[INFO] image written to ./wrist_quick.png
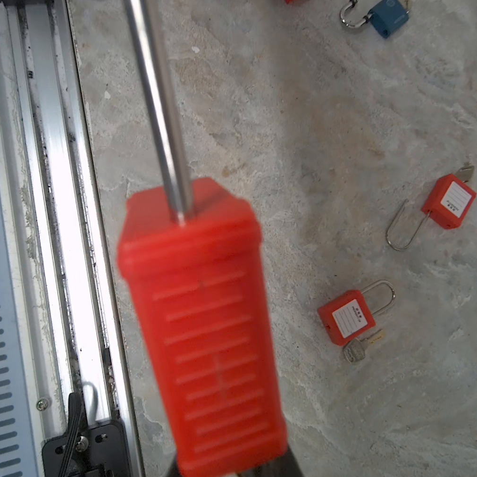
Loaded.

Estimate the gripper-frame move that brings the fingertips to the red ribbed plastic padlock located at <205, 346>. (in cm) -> left: 0.3 cm, up: 4.6 cm, back: 1.7 cm
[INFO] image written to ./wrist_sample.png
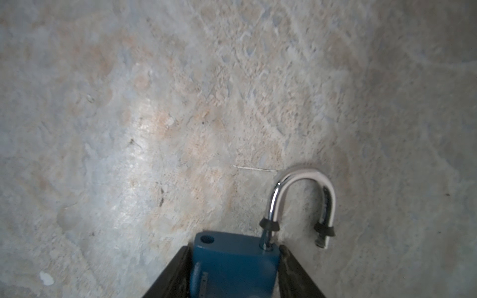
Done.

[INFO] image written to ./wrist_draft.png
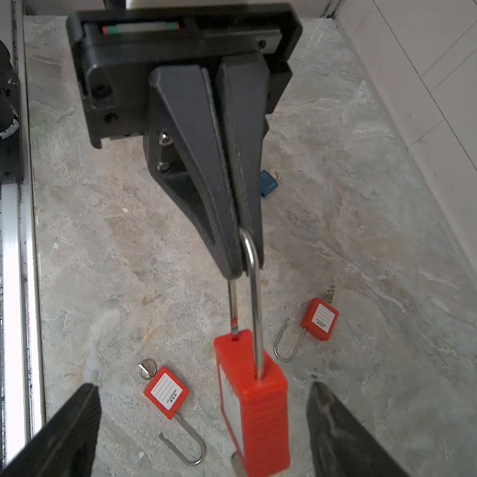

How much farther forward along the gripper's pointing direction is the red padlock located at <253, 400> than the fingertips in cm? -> roughly 1.4 cm
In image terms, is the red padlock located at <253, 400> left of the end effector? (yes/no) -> no
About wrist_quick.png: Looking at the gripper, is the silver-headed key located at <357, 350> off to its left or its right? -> right
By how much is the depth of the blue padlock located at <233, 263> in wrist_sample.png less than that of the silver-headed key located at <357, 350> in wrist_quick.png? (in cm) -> 26.5 cm
